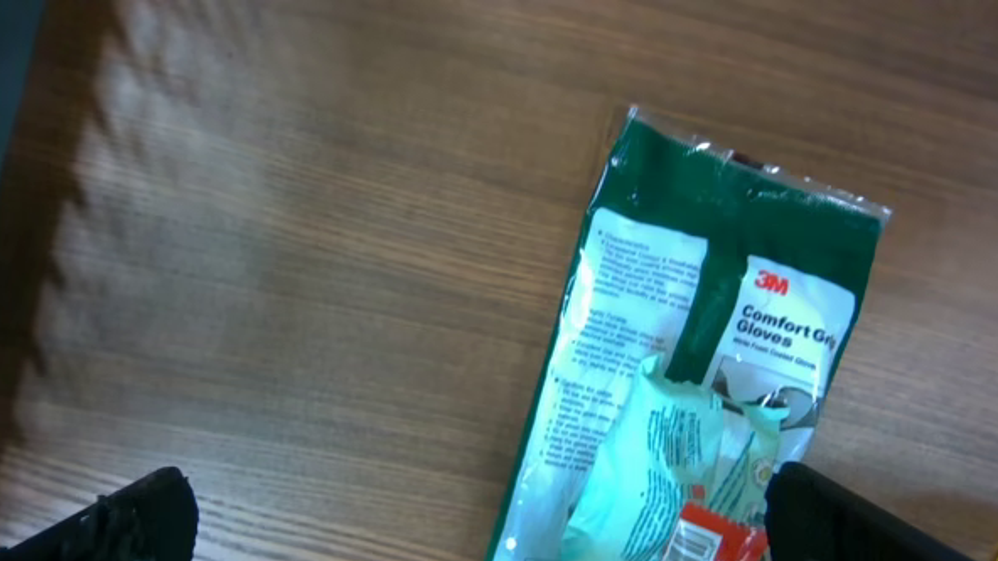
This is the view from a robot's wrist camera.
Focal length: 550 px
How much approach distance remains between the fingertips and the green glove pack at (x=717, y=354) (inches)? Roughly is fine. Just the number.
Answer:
5
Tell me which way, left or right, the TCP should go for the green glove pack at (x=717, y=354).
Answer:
right
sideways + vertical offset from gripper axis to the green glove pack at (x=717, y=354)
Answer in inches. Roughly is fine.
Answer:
right: 4; down: 2
